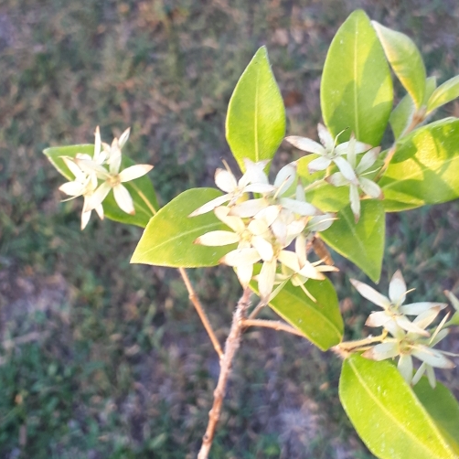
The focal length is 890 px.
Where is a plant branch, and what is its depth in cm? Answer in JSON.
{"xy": [201, 312], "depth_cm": 30.7}
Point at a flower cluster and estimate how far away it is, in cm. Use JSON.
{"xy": [284, 212], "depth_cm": 22.6}
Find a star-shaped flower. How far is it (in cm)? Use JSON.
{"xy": [395, 306], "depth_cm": 24.5}
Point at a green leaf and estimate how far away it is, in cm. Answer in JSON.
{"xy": [398, 422], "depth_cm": 24.4}
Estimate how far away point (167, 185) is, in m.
0.54
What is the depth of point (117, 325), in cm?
50.5
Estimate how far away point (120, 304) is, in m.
0.51
